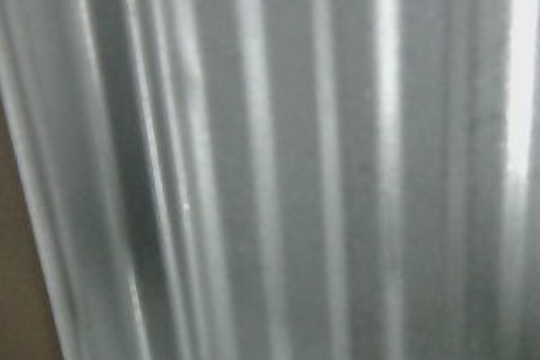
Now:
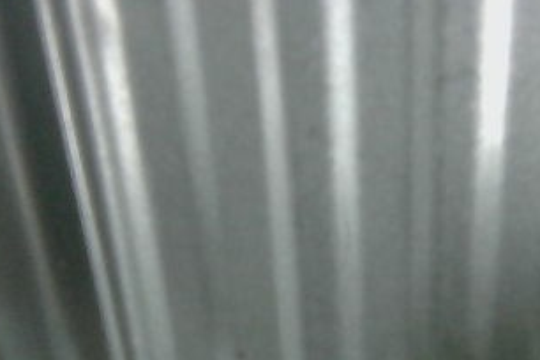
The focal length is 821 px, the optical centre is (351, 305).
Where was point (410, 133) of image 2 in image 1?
[447, 168]
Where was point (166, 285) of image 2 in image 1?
[233, 302]
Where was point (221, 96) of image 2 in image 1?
[286, 138]
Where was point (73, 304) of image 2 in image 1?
[150, 320]
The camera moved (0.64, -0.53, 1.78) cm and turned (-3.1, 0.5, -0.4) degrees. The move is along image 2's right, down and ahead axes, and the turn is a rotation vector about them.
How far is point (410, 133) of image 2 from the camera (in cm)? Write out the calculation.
In image 1: (447, 168)
Lens distortion: small
With the camera's turn undone = (447, 168) rotated by (3.1, -0.5, 0.4) degrees = (442, 123)
Disparity in x = 442 - 410 = 32 px
Pixels from centre = 442 - 351 = 91 px
Depth = (focal length * move right - pixels from centre * move ahead) / disparity = (821 * 0.64 - 91 * 1.78) / 32 = (525.44 - 161.98) / 32 = 363.46 / 32 = 11.4 cm
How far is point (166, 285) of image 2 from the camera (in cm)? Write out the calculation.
In image 1: (233, 302)
Lens distortion: small
With the camera's turn undone = (233, 302) rotated by (3.1, -0.5, 0.4) degrees = (226, 257)
Disparity in x = 226 - 166 = 60 px
Pixels from centre = 226 - 351 = -125 px
Depth = (focal length * move right - pixels from centre * move ahead) / disparity = (821 * 0.64 - (-125) * 1.78) / 60 = (525.44 - (-222.5)) / 60 = 747.94 / 60 = 12.5 cm
